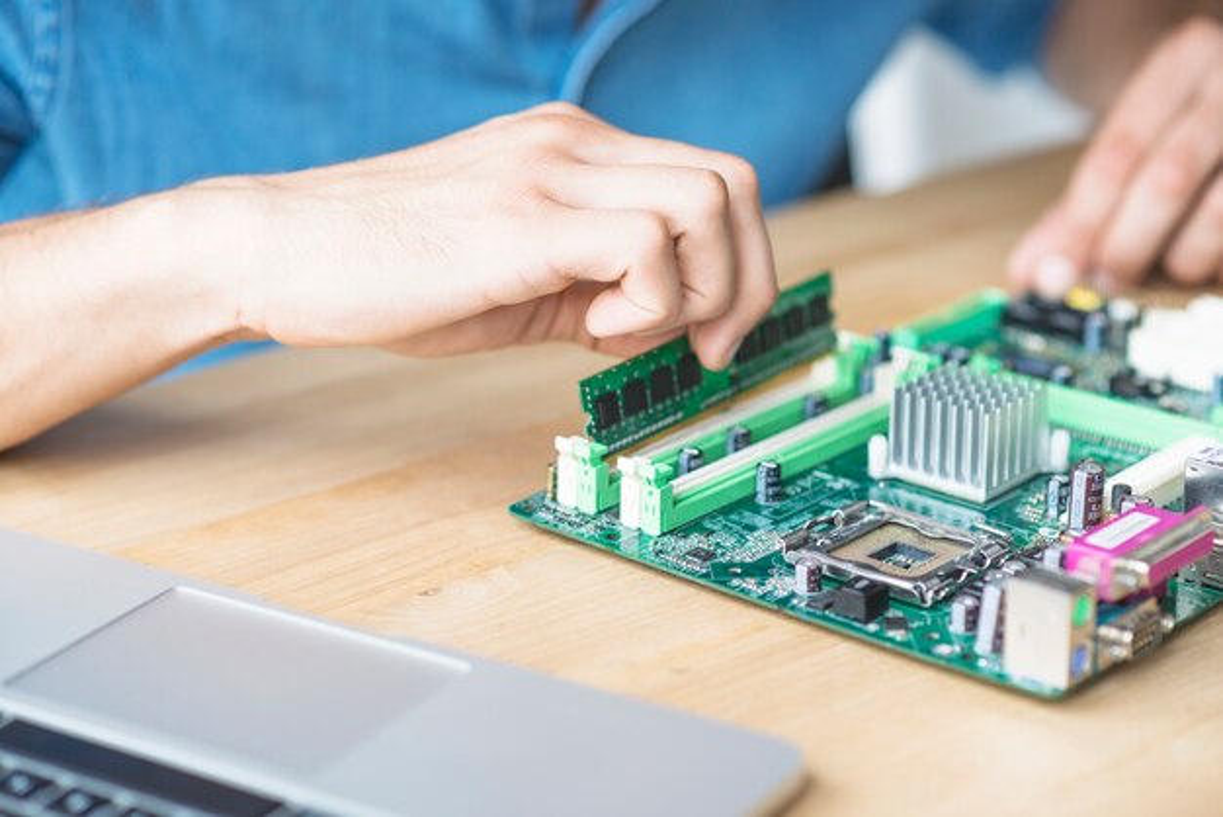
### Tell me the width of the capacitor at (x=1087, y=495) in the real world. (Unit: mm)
approx. 9 millimeters

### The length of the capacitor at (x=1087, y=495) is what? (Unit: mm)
approx. 21 millimeters

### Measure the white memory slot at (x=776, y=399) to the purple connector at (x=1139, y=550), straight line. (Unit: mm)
approx. 168 millimeters

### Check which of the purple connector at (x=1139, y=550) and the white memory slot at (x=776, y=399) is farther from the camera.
the white memory slot

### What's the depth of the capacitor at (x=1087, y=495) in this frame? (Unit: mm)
approx. 713 millimeters

